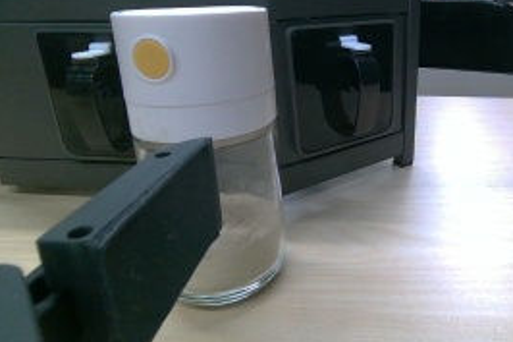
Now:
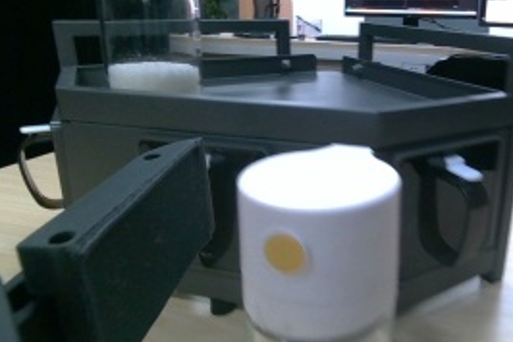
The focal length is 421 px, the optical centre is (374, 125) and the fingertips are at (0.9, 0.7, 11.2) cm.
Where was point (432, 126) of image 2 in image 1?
[323, 3]
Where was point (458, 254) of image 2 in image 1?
[356, 122]
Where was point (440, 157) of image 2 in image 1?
[336, 36]
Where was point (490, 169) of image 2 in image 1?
[387, 53]
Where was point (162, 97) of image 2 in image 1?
out of view
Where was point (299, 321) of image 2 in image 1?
[174, 125]
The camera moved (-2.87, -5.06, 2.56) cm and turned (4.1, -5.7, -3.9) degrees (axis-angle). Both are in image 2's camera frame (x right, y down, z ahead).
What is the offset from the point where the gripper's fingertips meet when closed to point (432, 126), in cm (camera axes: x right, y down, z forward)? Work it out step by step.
Match in image 1: (323, 3)
Lens distortion: small
Corrected for the turn = (323, 3) rotated by (-4.1, 5.7, 3.9) degrees = (373, 34)
Parallax in y = 34 - 126 = -92 px
Pixels from centre = 34 - 125 = -91 px
Depth = (focal length * move down - pixels from centre * move ahead) / parallax = (421 * (-5.06) - (-91) * 2.56) / (-92) = (-2130.26 - (-232.96)) / (-92) = -1897.3 / (-92) = 20.6 cm
Right of the camera = (x - centre x) * depth / focal length = (432 - 374) * 20.6 / 421 = 2.8 cm
Down from the camera = (y - centre y) * depth / focal length = (126 - 125) * 20.6 / 421 = 0.0 cm
Offset = (right, down, depth) - fingertips = (2.8, 0.0, 20.6) - (0.9, 0.7, 11.2) = (1.9, -0.7, 9.4) cm
Between the fingers? no
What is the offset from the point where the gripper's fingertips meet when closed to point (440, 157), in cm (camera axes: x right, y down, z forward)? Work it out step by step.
Match in image 1: (336, 36)
Lens distortion: small
Corrected for the turn = (336, 36) rotated by (-4.1, 5.7, 3.9) degrees = (383, 66)
Parallax in y = 66 - 157 = -91 px
Pixels from centre = 66 - 125 = -59 px
Depth = (focal length * move down - pixels from centre * move ahead) / parallax = (421 * (-5.06) - (-59) * 2.56) / (-91) = (-2130.26 - (-151.04)) / (-91) = -1979.22 / (-91) = 21.7 cm
Right of the camera = (x - centre x) * depth / focal length = (440 - 374) * 21.7 / 421 = 3.4 cm
Down from the camera = (y - centre y) * depth / focal length = (157 - 125) * 21.7 / 421 = 1.6 cm
Offset = (right, down, depth) - fingertips = (3.4, 1.6, 21.7) - (0.9, 0.7, 11.2) = (2.5, 0.9, 10.5) cm
Between the fingers? no
